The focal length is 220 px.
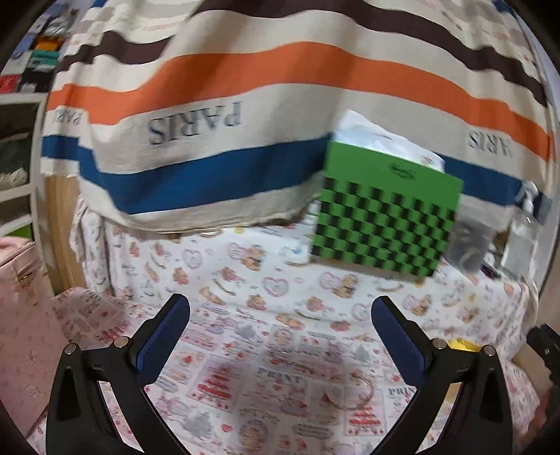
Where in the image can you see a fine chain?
(304,367)

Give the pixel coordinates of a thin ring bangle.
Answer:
(348,394)

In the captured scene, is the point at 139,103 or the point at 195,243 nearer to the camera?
the point at 139,103

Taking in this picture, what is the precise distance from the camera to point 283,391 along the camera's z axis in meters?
0.196

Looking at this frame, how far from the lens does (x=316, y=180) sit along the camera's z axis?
0.329 meters

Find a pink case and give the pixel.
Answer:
[25, 315]

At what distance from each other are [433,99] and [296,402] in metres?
0.470

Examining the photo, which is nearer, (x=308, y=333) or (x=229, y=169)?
(x=229, y=169)

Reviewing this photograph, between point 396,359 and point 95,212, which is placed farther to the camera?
point 95,212

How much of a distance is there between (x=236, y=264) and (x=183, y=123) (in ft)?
0.667

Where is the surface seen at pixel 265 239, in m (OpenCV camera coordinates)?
(-0.017, 0.008, 0.284)

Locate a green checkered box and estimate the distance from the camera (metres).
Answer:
(385, 214), 0.215 metres

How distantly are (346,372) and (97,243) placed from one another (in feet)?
1.665

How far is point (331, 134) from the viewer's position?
29.3 centimetres

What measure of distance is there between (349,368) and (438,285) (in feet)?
0.576

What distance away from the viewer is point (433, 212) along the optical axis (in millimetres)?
200

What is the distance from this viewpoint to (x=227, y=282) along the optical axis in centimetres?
31.0

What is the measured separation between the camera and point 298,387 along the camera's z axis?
20.3cm

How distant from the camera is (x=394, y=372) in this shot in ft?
0.737

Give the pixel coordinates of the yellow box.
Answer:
[462, 345]

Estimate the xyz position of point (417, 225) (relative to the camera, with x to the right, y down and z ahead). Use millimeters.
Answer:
(159, -9, 210)

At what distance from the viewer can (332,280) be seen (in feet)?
0.895
